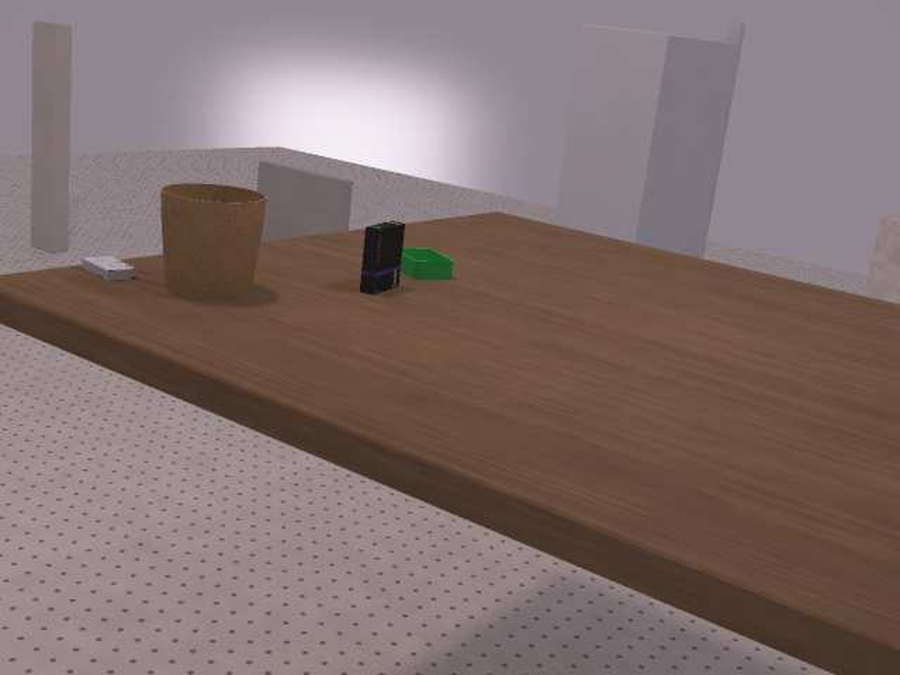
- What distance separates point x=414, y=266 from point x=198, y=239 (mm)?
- 270 millimeters
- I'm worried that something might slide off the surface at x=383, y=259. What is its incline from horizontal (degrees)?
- 90 degrees
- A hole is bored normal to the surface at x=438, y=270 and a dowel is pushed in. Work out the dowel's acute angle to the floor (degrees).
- 0 degrees
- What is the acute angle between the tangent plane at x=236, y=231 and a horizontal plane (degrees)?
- 85 degrees
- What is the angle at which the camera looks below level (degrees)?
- 16 degrees
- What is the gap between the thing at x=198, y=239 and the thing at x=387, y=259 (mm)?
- 103 millimeters
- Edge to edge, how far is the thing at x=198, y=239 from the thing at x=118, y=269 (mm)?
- 30 millimeters
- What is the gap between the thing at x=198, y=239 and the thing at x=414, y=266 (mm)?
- 192 millimeters
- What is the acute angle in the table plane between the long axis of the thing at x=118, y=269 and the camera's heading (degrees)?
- 46 degrees
